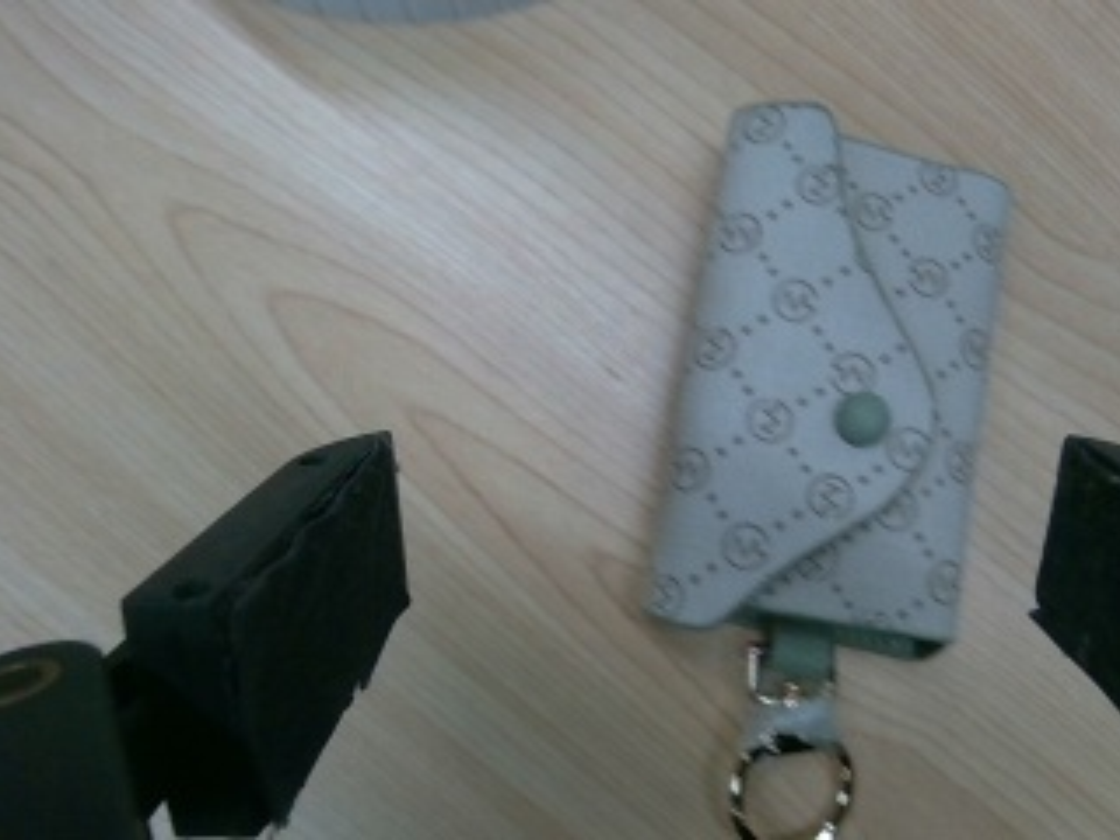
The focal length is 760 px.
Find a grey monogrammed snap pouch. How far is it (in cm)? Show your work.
Pixel: (831, 390)
Opposite edges: (801, 618), (861, 146)
Size in the image = √((861 - 801)² + (618 - 146)²) = 476 px
Actual size ≈ 9.8 cm
Depth = focal length · actual size / size in the image = 760 · 9.8 / 476 = 15.6 cm
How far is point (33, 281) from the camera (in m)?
0.158
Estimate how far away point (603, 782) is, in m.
0.158
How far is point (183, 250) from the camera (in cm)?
16.2
